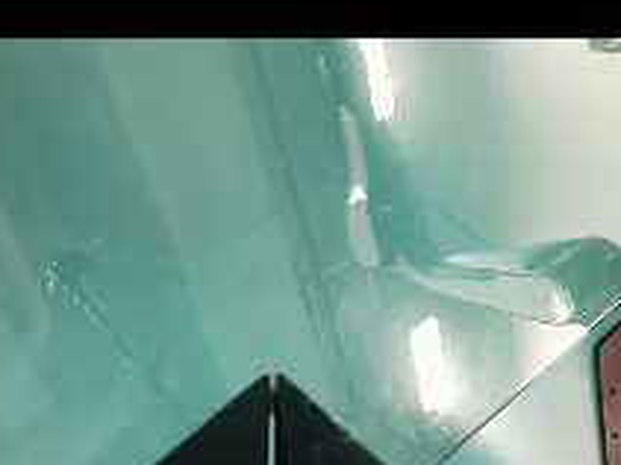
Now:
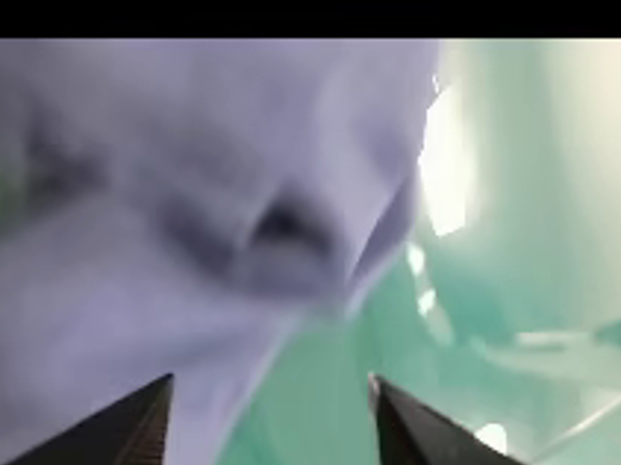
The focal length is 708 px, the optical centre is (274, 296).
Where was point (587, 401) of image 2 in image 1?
[517, 359]
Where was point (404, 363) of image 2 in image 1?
[311, 352]
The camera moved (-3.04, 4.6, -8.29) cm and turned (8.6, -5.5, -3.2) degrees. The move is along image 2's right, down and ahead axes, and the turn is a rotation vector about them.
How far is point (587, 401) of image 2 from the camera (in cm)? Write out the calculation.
In image 1: (517, 359)
Lens distortion: small
With the camera's turn undone = (517, 359) rotated by (-8.6, 5.5, 3.2) degrees = (597, 490)
Disparity in y = 490 − 401 = 89 px
Pixels from centre = 490 − 296 = 194 px
Depth = (focal length × move down − pixels from centre × move ahead) / disparity = (708 × 4.6 − 194 × (-8.29)) / 89 = (3256.8 − (-1608.26)) / 89 = 4865.06 / 89 = 54.7 cm
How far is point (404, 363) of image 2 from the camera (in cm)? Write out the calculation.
In image 1: (311, 352)
Lens distortion: small
With the camera's turn undone = (311, 352) rotated by (-8.6, 5.5, 3.2) degrees = (375, 466)
Disparity in y = 466 − 363 = 103 px
Pixels from centre = 466 − 296 = 170 px
Depth = (focal length × move down − pixels from centre × move ahead) / disparity = (708 × 4.6 − 170 × (-8.29)) / 103 = (3256.8 − (-1409.3)) / 103 = 4666.1 / 103 = 45.3 cm
